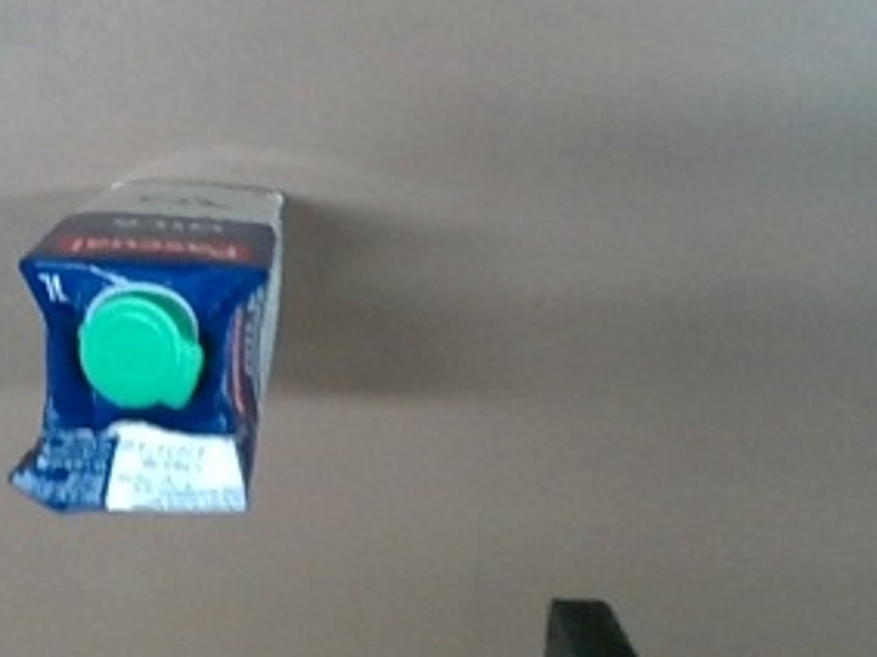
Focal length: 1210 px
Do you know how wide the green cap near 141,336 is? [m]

approx. 0.034 m

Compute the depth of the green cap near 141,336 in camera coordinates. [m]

approx. 0.331 m

